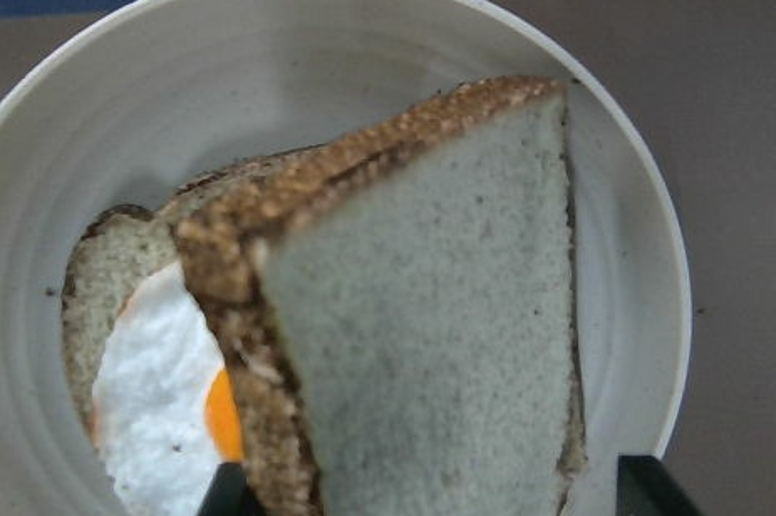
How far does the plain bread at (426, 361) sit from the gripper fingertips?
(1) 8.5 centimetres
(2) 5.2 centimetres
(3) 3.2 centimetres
3
